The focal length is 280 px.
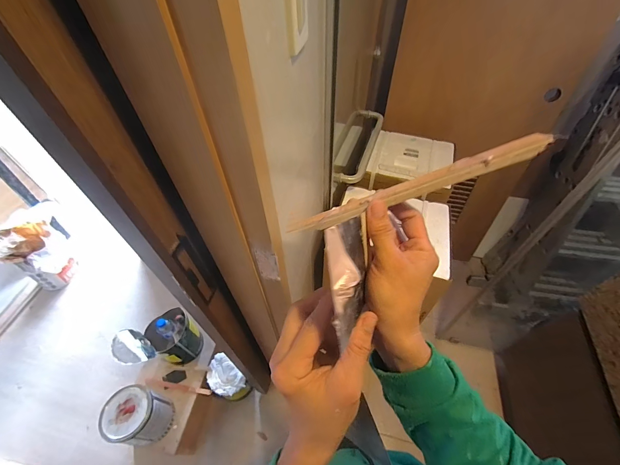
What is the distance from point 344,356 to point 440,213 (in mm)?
841

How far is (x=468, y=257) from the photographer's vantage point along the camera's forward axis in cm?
186.5

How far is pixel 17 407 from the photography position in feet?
4.512

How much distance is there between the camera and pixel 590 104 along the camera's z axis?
122.1cm

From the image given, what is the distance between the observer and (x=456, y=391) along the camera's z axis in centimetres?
27.1

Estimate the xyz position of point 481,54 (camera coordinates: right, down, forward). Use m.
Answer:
(0.711, -0.736, 1.171)

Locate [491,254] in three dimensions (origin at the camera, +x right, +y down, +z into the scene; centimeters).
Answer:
(117.7, 14.5, 183.9)

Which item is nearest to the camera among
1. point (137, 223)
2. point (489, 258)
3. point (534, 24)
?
point (137, 223)

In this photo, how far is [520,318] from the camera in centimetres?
125.4

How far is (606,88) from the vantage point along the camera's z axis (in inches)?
45.31

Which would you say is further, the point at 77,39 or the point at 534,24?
the point at 534,24

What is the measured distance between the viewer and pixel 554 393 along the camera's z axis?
3.645 feet

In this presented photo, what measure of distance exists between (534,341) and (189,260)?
4.695 ft

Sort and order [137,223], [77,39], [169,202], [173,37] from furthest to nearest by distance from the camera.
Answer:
1. [169,202]
2. [137,223]
3. [77,39]
4. [173,37]

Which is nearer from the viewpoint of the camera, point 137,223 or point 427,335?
point 137,223

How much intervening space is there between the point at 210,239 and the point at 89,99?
25.4 cm

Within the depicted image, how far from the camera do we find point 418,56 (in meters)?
1.224

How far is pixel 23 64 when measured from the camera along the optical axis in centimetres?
22.7

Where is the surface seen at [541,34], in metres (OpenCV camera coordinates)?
(0.858, -0.734, 1.049)

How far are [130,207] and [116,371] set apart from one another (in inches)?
58.76

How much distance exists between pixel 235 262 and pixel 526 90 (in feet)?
4.709

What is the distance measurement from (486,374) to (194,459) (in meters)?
1.407

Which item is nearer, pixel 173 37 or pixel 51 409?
pixel 173 37
